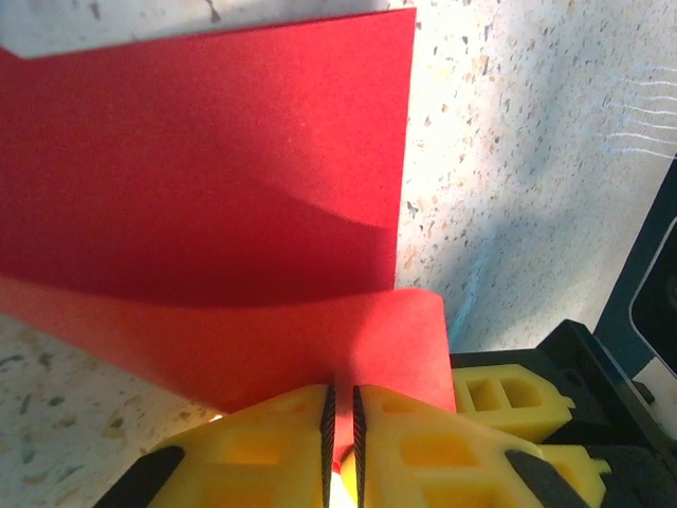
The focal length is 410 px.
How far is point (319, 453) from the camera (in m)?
0.06
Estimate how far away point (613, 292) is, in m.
0.59
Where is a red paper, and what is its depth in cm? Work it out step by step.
Location: (205, 169)
Endpoints: (205, 36), (210, 304)
Span in pixels = sqrt((210 - 205)^2 + (304 - 36)^2) = 268 px
True span: about 4.2 cm
Depth = focal length * true span / span in pixels = 410 * 4.2 / 268 = 6.4 cm
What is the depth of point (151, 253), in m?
0.06
